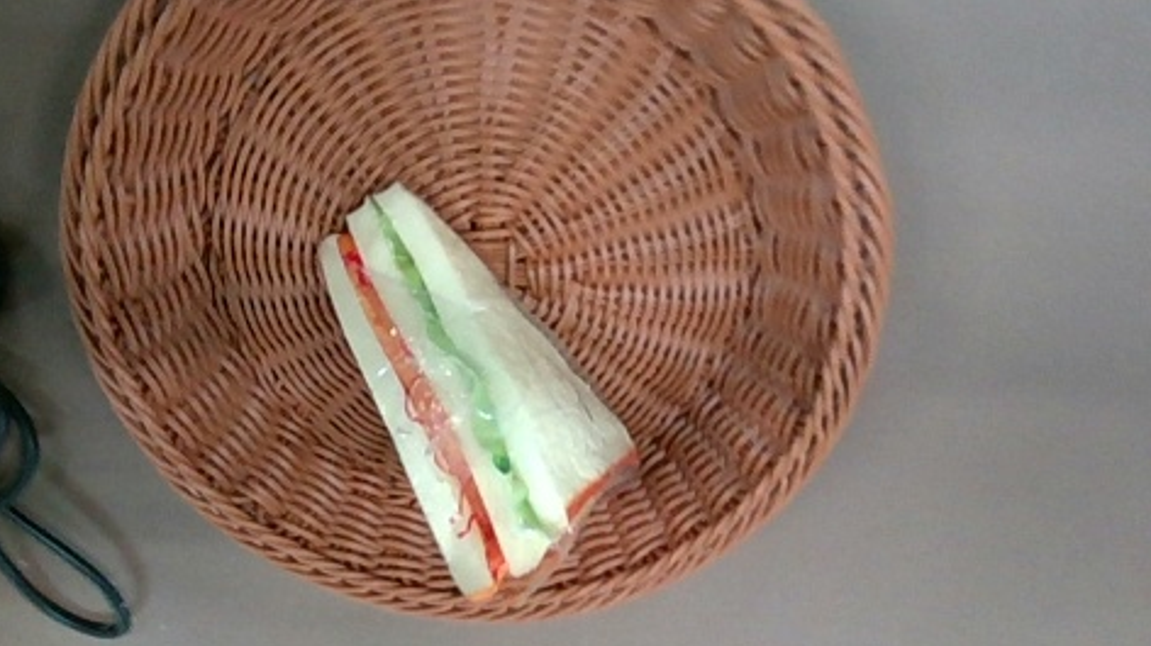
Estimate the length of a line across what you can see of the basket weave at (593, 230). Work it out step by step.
Real size ≈ 28.3 cm
Edges: (64, 230), (888, 230)
Apparent size = 888 - 64 = 824 px
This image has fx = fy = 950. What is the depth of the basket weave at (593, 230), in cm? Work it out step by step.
Depth = focal length * real size / apparent size = 950 * 28.3 / 824 = 32.6 cm
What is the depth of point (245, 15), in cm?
31.7
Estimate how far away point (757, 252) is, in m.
0.360
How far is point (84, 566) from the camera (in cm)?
46.4
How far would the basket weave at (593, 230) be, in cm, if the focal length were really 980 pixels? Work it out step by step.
Depth = focal length * real size / apparent size = 980 * 28.3 / 824 = 33.7 cm
